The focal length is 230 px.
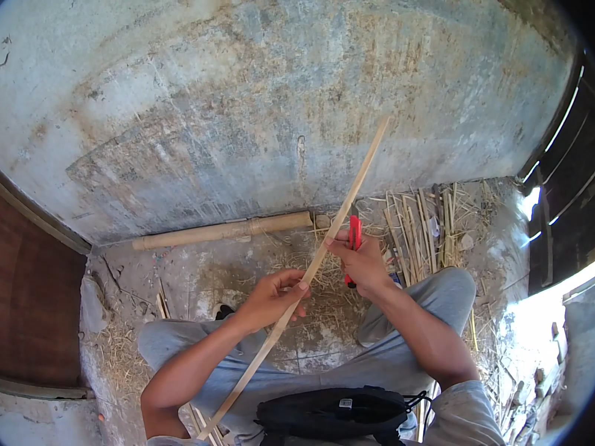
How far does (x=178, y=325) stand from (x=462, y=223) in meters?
1.134

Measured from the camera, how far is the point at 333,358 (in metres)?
0.695

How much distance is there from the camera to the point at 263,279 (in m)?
0.366

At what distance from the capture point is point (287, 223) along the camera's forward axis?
0.911 metres

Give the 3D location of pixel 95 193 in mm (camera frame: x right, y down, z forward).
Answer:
(-765, -116, 620)

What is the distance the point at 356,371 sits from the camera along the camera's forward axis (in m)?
0.354

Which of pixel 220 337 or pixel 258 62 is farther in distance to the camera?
pixel 258 62

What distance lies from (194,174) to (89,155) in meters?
0.386

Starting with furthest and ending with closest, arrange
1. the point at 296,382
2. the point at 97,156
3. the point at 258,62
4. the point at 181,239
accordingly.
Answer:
the point at 181,239 → the point at 97,156 → the point at 258,62 → the point at 296,382

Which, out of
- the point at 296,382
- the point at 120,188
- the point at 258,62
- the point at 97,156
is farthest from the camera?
the point at 120,188

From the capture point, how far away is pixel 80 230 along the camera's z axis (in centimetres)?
78.1

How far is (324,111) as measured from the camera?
1.896ft

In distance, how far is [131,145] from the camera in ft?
1.706

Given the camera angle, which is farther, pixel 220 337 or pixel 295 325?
pixel 295 325

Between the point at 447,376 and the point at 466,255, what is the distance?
730 mm

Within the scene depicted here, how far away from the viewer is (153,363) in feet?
1.009

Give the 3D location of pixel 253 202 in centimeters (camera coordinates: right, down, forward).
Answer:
(-17.3, -8.0, 89.4)

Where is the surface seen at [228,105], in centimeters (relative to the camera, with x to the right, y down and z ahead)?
(-16.9, -30.0, 50.9)

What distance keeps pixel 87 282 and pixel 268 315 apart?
3.645ft

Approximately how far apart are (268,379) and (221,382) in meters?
0.090

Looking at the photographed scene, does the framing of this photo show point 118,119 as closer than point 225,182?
Yes

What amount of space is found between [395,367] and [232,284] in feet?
2.213

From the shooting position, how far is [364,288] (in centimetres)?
34.2
